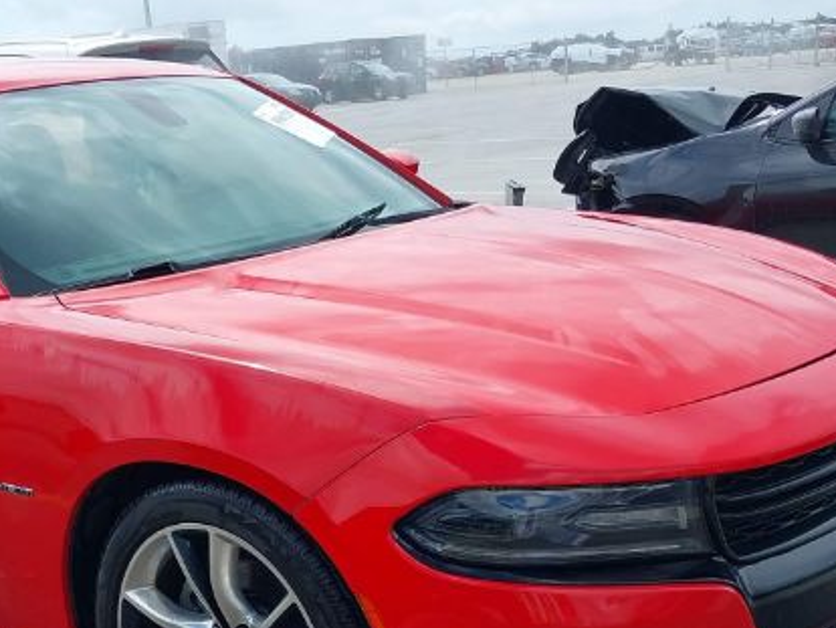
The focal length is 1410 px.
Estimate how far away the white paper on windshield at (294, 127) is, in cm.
404.5
